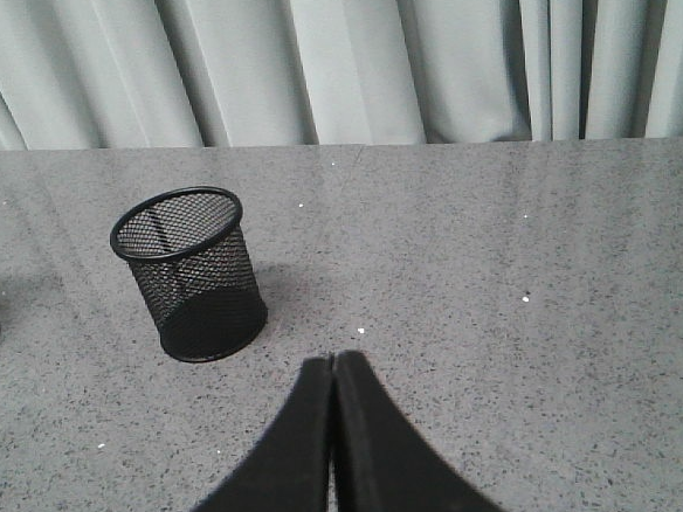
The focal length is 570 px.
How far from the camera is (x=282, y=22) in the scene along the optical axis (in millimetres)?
634

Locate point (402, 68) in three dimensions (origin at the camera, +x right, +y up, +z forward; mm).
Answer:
(67, 204, 619)

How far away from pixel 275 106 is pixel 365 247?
0.269 m

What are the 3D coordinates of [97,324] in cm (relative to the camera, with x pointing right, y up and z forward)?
(-19.4, -5.4, 45.8)

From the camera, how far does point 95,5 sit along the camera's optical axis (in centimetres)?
62.8

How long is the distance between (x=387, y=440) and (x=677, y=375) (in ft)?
1.064

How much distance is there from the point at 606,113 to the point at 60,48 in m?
0.647

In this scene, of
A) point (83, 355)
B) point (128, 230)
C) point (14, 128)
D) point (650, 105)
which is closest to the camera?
point (128, 230)

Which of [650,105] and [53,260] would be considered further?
[650,105]

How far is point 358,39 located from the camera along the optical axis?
23.31 inches

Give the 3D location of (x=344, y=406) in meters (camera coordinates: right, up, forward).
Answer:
(0.000, -0.024, 0.091)

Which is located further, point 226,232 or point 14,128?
point 14,128

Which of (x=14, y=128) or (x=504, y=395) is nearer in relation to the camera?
(x=504, y=395)

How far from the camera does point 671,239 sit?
0.441 metres

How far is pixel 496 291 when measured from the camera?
1.381ft

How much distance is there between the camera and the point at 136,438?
1.177 feet

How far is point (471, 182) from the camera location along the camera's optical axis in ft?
1.812

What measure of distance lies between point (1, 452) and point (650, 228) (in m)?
0.488

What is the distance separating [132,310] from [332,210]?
0.200 m

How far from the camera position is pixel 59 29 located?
704mm

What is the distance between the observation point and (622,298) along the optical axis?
1.304 feet

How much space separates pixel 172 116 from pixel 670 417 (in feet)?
1.996

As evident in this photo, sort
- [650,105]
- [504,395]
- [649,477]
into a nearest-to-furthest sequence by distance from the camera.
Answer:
[649,477] < [504,395] < [650,105]
